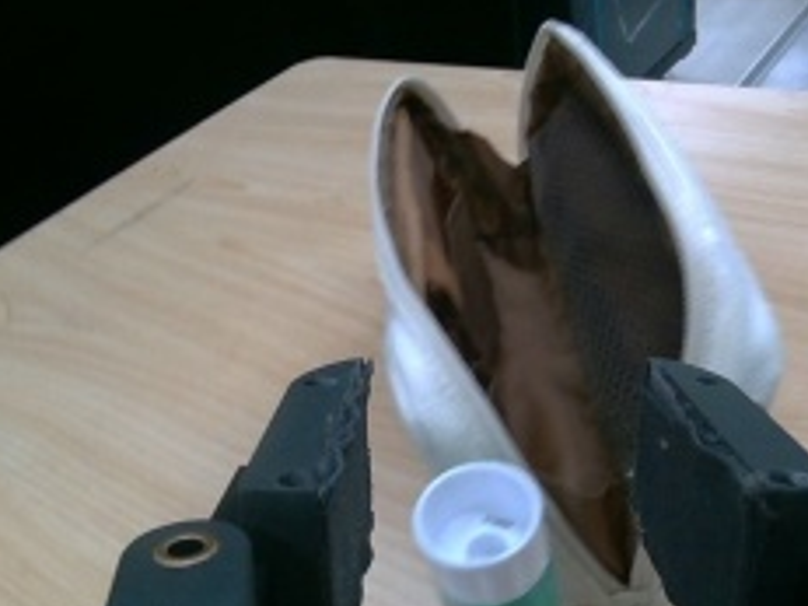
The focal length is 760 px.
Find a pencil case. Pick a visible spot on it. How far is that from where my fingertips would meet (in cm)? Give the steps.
Where the fingertips would meet: pixel (502, 418), depth ≈ 11.2 cm
Pencil case: pixel (564, 271), depth ≈ 27.0 cm
Forward = object depth − fingertip depth = 27.0 − 11.2 = 15.8 cm
Right of the fingertips ≈ 3.4 cm
Down from the fingertips ≈ -4.3 cm
Total distance = √(forward² + right² + down²) = √(15.8² + 3.4² + (-4.3)²) = 16.7 cm
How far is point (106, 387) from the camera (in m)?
0.37
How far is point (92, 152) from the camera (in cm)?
83.2
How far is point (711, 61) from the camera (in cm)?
197.2
